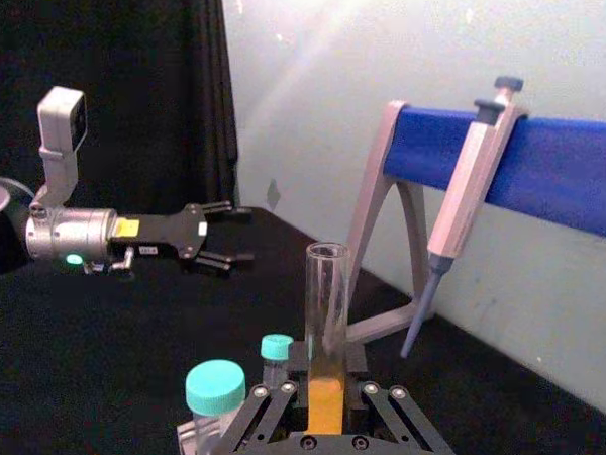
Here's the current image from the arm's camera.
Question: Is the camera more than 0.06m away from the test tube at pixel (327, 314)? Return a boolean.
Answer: True

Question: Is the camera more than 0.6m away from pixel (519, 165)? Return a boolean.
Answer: False

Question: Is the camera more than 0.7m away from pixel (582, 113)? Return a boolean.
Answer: False

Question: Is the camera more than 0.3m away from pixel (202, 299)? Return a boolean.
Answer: True

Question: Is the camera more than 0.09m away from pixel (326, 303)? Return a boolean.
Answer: True

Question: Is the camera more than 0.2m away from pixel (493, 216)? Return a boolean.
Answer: True

